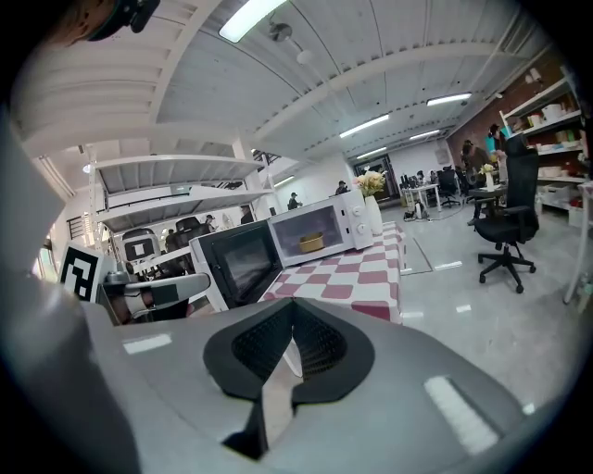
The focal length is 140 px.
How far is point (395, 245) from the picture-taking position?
48.8cm

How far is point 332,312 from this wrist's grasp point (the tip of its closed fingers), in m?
0.039

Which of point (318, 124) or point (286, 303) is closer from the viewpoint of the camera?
point (286, 303)

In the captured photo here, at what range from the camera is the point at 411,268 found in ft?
4.529

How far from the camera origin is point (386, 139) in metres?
3.986

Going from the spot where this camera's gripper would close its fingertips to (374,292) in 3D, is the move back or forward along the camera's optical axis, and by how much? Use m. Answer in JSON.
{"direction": "forward", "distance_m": 0.189}

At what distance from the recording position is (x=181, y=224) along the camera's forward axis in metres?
1.466

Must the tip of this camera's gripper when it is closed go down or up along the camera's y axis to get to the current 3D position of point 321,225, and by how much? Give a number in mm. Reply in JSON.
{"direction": "up", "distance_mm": 91}

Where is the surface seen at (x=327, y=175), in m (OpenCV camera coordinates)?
(1.042, -1.924, 4.460)

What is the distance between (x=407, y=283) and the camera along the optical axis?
3.945ft

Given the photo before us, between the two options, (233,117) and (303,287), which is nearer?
(303,287)

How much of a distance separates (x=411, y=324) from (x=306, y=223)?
1.110 m

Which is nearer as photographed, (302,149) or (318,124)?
(318,124)

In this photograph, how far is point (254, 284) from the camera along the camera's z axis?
1.351 feet

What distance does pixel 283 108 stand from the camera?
2021mm

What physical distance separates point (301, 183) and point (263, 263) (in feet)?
15.546

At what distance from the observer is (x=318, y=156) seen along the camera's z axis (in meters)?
4.511

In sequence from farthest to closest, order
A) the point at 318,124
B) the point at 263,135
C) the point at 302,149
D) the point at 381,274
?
1. the point at 302,149
2. the point at 318,124
3. the point at 263,135
4. the point at 381,274

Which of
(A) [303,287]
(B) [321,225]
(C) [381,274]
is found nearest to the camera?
(C) [381,274]

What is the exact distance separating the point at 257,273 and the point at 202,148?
11.692ft

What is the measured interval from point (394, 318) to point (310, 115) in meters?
3.401

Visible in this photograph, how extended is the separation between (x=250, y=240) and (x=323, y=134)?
4.061m

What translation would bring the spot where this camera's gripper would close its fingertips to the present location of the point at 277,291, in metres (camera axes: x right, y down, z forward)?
(-0.060, 0.152, 0.359)

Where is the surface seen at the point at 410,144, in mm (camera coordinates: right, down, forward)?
(4151, -3187, 3736)

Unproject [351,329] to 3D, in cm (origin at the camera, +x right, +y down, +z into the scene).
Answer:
(2.8, 5.0, 6.1)

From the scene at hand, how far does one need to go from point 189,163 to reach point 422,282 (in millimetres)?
2683

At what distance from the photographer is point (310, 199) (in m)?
4.788
